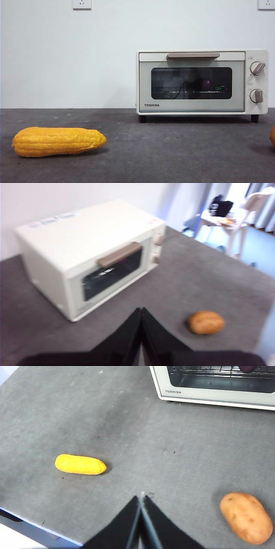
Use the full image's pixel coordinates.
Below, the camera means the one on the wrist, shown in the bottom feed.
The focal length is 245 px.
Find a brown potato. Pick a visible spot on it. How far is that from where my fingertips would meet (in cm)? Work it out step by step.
Where the fingertips would meet: at (141, 501), depth ≈ 13.4 cm
Brown potato: at (246, 517), depth ≈ 38.2 cm
Ahead = object depth - fingertip depth = 38.2 - 13.4 = 24.8 cm
Right of the fingertips ≈ 16.2 cm
Down from the fingertips ≈ 7.3 cm
Distance = √(ahead² + right² + down²) = √(24.8² + 16.2² + 7.3²) = 30.5 cm
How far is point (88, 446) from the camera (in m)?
0.638
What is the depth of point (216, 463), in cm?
51.1
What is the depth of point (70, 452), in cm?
64.3
